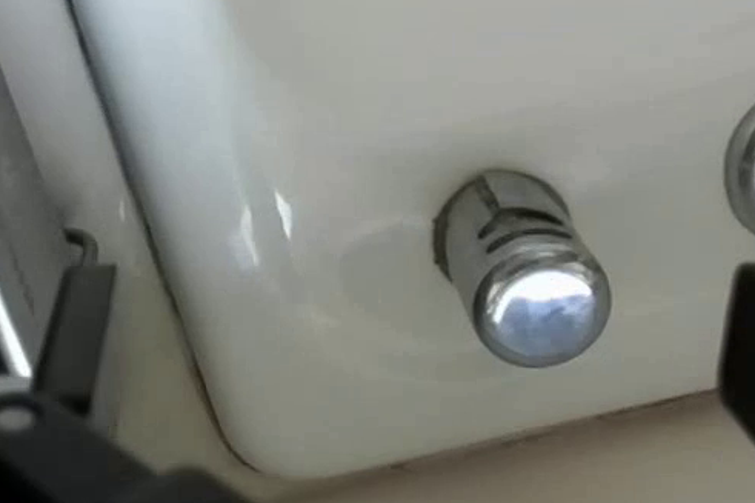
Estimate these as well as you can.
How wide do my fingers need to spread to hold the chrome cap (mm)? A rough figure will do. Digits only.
38

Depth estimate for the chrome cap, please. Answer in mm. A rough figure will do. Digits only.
323

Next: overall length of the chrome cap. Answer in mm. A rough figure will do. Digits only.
64

